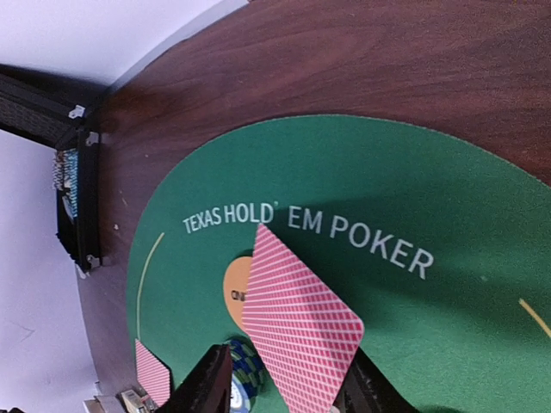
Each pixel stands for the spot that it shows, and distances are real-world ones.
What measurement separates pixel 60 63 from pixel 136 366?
0.416 metres

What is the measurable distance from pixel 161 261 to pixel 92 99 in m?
0.375

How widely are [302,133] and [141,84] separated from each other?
8.74 inches

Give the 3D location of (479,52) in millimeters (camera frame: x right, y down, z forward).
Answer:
(76, -58, 82)

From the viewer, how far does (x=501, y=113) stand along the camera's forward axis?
8.1 cm

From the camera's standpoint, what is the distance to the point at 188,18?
22.1 cm

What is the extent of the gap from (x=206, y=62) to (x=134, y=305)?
26.4 cm

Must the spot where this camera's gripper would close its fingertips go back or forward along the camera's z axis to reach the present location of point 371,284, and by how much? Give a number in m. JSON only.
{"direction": "forward", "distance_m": 0.023}

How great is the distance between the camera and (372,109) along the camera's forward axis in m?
0.114

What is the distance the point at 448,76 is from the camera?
0.302 feet

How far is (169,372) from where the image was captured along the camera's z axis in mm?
241

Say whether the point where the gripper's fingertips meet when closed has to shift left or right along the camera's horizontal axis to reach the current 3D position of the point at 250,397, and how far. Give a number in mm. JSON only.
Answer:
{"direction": "left", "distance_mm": 19}

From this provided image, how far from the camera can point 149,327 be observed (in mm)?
267

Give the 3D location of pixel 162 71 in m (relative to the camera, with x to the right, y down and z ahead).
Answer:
(-0.108, -0.122, 0.235)

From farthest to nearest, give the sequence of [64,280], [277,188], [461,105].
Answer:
1. [64,280]
2. [277,188]
3. [461,105]

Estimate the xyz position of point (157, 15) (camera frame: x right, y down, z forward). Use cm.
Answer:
(-11.1, -17.3, 21.2)

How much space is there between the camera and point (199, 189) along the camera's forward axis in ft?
0.628

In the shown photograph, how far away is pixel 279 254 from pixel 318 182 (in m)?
0.037

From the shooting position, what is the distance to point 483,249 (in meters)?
0.086

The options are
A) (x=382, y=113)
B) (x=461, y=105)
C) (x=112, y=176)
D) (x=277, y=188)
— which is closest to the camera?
(x=461, y=105)

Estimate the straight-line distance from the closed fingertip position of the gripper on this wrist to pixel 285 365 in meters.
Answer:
0.020

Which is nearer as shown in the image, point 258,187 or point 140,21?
point 258,187

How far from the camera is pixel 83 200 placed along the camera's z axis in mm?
356

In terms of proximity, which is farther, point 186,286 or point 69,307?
point 69,307

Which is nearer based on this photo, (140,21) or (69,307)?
(140,21)

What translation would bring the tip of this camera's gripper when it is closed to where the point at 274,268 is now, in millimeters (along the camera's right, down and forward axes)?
(-4, -25, 41)

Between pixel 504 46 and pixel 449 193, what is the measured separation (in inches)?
2.44
